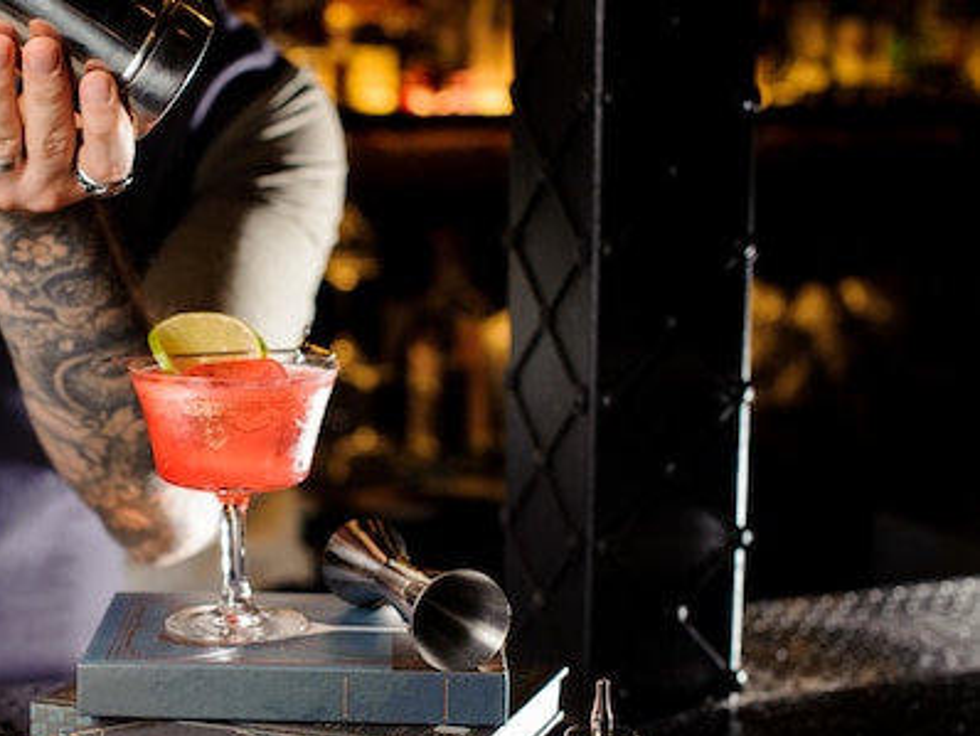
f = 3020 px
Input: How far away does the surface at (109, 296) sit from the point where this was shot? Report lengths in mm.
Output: Approximately 1745 mm.
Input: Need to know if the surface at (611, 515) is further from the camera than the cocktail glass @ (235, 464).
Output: Yes.
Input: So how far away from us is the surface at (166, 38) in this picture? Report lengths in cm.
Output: Approximately 146.4 cm.
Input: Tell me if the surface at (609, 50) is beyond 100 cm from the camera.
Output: Yes.
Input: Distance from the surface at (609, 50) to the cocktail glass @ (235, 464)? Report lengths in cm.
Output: Approximately 42.1 cm.
